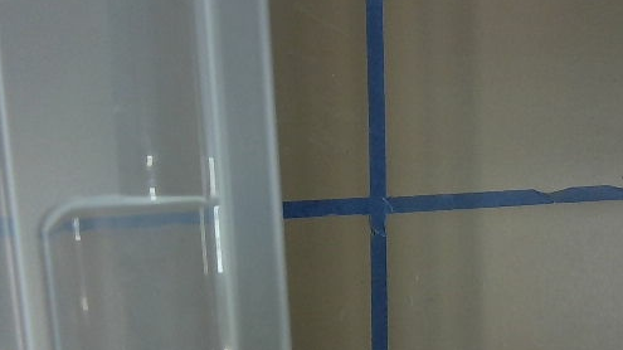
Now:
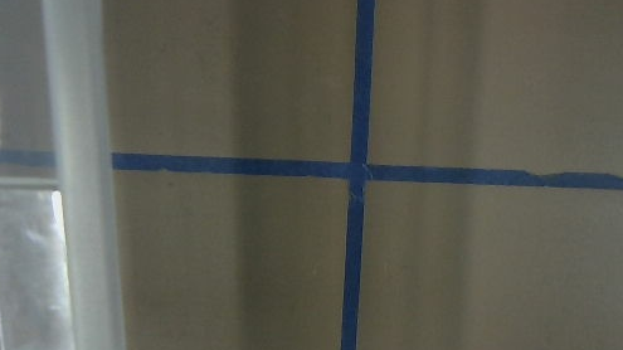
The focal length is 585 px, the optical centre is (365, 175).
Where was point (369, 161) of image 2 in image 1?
[388, 194]
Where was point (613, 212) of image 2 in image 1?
[615, 221]
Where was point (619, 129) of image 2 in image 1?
[612, 142]
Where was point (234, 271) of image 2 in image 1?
[255, 326]
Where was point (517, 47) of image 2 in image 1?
[517, 72]
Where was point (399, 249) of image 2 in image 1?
[423, 282]
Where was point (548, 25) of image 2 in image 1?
[542, 50]
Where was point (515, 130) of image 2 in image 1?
[522, 151]
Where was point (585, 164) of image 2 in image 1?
[587, 178]
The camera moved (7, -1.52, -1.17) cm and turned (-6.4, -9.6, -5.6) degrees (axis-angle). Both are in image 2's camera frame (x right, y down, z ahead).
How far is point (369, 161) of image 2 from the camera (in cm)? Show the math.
In image 1: (388, 194)
Lens distortion: small
Corrected for the turn = (388, 194) rotated by (6.4, 9.6, 5.6) degrees = (489, 135)
Disparity in x = 489 − 369 = 120 px
Pixels from centre = 489 − 365 = 124 px
Depth = (focal length × move right − pixels from centre × move ahead) ÷ disparity = (585 × 7 − 124 × (-1.17)) ÷ 120 = (4095 − (-145.08)) ÷ 120 = 4240.08 ÷ 120 = 35.3 cm
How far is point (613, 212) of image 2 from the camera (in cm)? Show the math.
In image 1: (615, 221)
Lens distortion: small
Corrected for the turn = (615, 221) rotated by (6.4, 9.6, 5.6) degrees = (736, 188)
Disparity in x = 736 − 613 = 123 px
Pixels from centre = 736 − 365 = 371 px
Depth = (focal length × move right − pixels from centre × move ahead) ÷ disparity = (585 × 7 − 371 × (-1.17)) ÷ 123 = (4095 − (-434.07)) ÷ 123 = 4529.07 ÷ 123 = 36.8 cm
